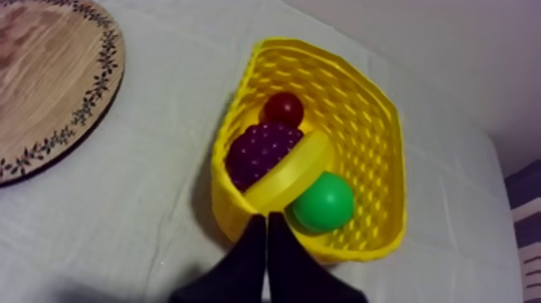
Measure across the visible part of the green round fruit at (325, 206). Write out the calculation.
Physical size ≈ 6.1 cm
Endpoints: (304, 227), (348, 185)
Size in pixels = √((348 - 304)² + (227 - 185)²) = 61 px
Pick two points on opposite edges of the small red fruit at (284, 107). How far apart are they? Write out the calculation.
Physical size ≈ 4.4 cm
Endpoints: (266, 103), (302, 112)
Size in pixels = √((302 - 266)² + (112 - 103)²) = 37 px
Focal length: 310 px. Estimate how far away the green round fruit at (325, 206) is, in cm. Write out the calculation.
Depth = focal length × physical size / size in pixels = 310 × 6.1 / 61 = 31.0 cm
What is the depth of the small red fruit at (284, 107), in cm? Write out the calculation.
Depth = focal length × physical size / size in pixels = 310 × 4.4 / 37 = 36.9 cm
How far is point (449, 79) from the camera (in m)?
0.63
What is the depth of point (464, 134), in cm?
63.6
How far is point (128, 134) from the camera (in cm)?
29.7
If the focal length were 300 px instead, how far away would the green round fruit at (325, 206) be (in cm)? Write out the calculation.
Depth = focal length × physical size / size in pixels = 300 × 6.1 / 61 = 30.0 cm
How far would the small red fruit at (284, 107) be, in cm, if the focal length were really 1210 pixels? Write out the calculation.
Depth = focal length × physical size / size in pixels = 1210 × 4.4 / 37 = 143.9 cm
